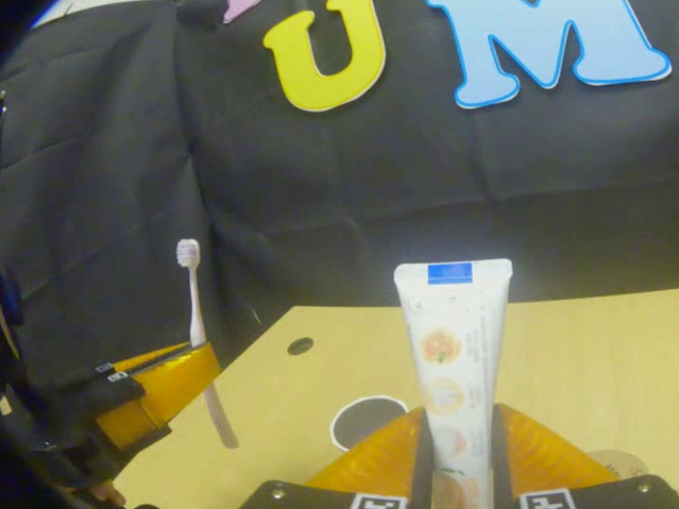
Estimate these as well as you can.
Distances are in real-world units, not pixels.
dist the point at (624, 28) to the point at (283, 43): 70 cm
the point at (292, 425) / the point at (577, 70) distance: 70 cm
deeper object, the point at (379, 416) vs the point at (292, 425): the point at (292, 425)
closest between the point at (283, 43) and the point at (674, 275): the point at (674, 275)
farther object (the point at (241, 319) | the point at (624, 28)): the point at (241, 319)
sensor-to-point at (577, 70) distance: 34 cm
